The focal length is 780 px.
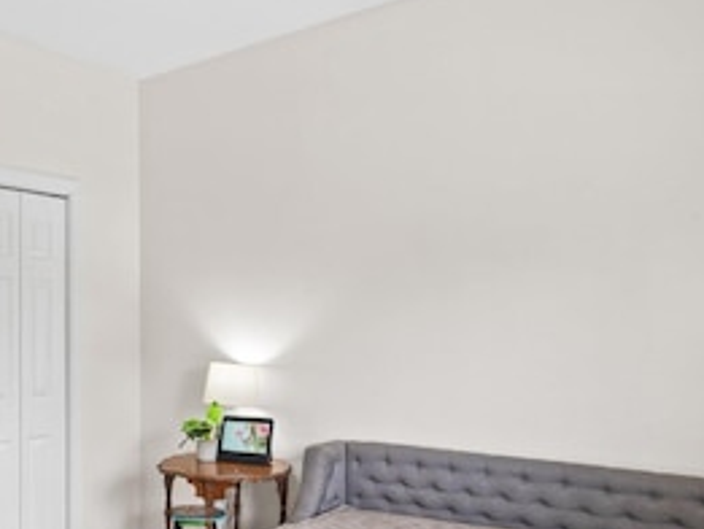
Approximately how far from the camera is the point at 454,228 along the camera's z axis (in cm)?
339

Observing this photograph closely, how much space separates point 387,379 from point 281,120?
4.37ft

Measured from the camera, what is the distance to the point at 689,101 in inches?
120

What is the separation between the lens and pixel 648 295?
10.00ft

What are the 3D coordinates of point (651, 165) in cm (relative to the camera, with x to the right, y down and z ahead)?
(100, -33, 308)

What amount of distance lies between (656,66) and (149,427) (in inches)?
111

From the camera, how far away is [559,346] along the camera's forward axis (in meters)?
3.17

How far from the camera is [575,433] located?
10.3 feet

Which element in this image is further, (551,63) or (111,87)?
(111,87)

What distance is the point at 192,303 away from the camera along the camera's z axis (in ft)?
13.2

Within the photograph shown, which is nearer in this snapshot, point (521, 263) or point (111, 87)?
point (521, 263)

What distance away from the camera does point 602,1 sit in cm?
320

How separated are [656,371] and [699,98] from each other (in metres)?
0.93

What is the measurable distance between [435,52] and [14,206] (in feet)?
6.58

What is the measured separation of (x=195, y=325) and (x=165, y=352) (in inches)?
10.2

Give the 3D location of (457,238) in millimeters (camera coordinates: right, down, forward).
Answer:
(395, -95, 3384)

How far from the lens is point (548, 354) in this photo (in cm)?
318

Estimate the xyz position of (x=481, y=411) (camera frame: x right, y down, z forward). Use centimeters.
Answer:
(49, 60, 329)

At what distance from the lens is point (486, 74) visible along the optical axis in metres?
3.37

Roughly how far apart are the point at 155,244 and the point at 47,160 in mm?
769
